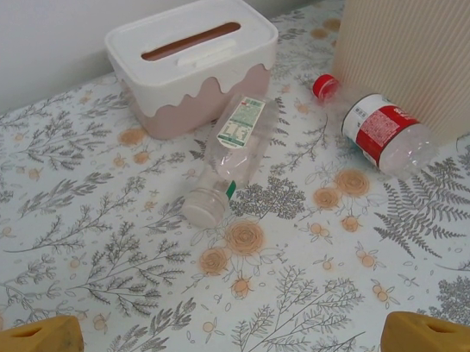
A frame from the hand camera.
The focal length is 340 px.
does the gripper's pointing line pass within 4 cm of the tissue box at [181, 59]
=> No
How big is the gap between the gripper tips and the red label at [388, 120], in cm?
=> 33.7 cm
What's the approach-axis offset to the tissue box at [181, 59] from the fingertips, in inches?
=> 13.4 in
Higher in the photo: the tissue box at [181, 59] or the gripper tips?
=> The tissue box at [181, 59]
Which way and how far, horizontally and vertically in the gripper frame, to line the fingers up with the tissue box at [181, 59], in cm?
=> Left by 5.4 cm and up by 5.6 cm
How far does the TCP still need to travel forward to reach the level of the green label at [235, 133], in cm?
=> 28.6 cm
